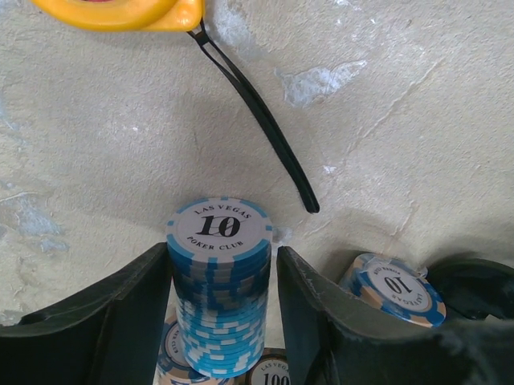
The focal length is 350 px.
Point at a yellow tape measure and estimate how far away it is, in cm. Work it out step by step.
Location: (178, 16)
Edges: (51, 15), (201, 15)
Apparent span = 201 - 51 = 150 px
Physical span ~ 4.3 cm
Distance = focal length * physical span / apparent span = 350 * 4.3 / 150 = 10.0 cm
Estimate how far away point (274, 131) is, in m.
0.130
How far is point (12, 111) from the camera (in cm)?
13.2
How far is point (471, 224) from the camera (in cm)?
15.1
